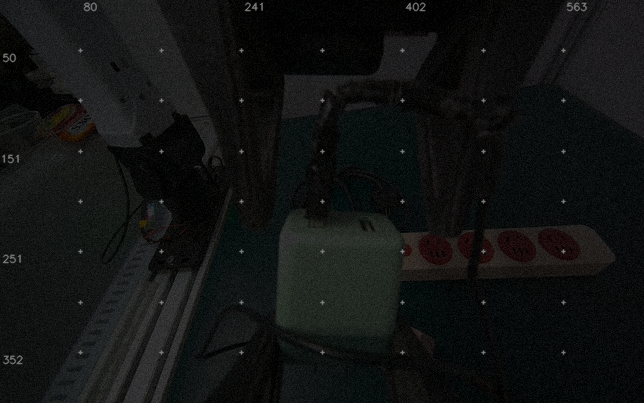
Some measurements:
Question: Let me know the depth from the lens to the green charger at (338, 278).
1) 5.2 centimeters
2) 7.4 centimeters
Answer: 2

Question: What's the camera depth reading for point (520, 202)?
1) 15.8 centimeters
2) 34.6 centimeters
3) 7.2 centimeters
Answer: 2

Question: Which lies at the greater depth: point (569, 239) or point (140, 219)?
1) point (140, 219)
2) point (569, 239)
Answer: 1

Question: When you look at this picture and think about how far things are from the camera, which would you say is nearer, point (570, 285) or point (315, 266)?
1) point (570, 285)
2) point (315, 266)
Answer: 2

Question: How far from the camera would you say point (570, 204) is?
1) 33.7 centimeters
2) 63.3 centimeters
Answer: 1

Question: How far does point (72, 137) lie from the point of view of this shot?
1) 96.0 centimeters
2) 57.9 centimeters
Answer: 2

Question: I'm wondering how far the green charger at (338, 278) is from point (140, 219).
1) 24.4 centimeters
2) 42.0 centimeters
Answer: 2

